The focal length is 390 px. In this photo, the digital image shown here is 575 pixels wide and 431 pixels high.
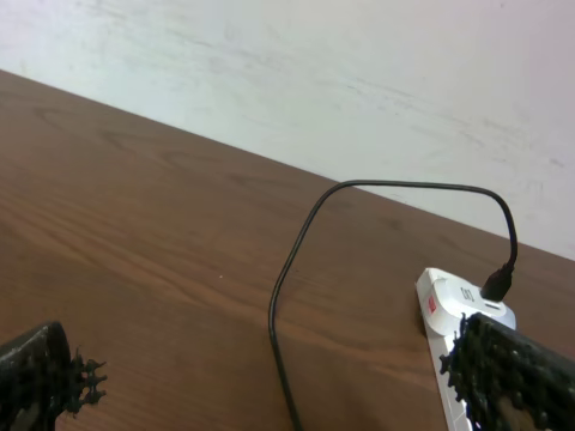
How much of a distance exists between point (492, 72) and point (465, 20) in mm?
76

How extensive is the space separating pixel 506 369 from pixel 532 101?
0.562 m

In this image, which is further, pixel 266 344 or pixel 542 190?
pixel 542 190

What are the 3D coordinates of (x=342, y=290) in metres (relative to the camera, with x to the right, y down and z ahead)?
(0.053, 0.074, 0.388)

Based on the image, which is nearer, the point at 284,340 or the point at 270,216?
the point at 284,340

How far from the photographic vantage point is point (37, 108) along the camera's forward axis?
1.784ft

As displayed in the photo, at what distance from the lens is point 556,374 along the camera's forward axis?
68 mm

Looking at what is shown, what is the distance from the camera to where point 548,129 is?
1.784 ft

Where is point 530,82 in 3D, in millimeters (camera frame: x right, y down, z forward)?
(311, -172, 521)

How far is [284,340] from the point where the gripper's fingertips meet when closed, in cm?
23.2

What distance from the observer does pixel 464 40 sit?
51.1 cm

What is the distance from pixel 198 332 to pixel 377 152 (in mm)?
407

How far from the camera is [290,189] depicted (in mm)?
544

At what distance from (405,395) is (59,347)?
0.283 metres

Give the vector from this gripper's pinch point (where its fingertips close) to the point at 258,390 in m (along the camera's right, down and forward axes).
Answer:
(-0.013, 0.088, 0.176)

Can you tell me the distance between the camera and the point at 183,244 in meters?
0.378

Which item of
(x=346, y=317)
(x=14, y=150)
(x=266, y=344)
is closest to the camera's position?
(x=266, y=344)

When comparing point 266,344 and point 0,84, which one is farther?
point 0,84

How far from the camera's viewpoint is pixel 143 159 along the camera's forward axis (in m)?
0.499

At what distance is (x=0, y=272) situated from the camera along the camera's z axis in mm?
285

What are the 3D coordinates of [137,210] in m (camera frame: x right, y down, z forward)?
(-0.160, -0.006, 0.403)

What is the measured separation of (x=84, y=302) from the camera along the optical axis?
0.286 metres

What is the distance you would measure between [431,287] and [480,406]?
0.294 metres

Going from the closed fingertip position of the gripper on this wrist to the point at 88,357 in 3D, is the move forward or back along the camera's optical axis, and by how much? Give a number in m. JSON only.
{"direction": "forward", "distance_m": 0.155}

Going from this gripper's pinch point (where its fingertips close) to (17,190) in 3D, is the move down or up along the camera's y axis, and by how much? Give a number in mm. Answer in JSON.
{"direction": "up", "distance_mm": 59}

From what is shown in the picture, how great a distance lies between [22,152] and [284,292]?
350 mm

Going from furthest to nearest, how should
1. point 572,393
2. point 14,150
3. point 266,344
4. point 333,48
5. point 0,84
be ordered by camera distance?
point 0,84 → point 333,48 → point 14,150 → point 266,344 → point 572,393
